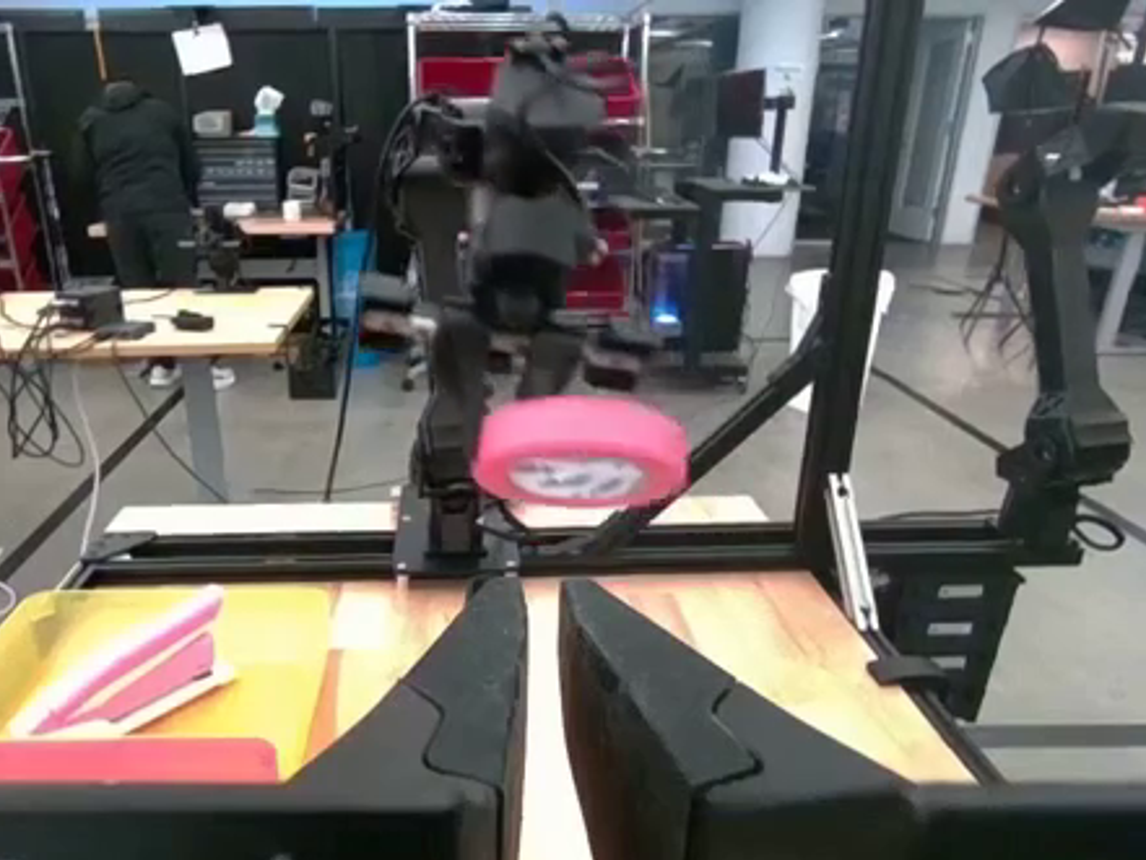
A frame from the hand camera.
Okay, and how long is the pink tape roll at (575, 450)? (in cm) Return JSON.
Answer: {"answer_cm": 11.0}
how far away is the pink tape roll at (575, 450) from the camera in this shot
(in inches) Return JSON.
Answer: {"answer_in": 16.9}
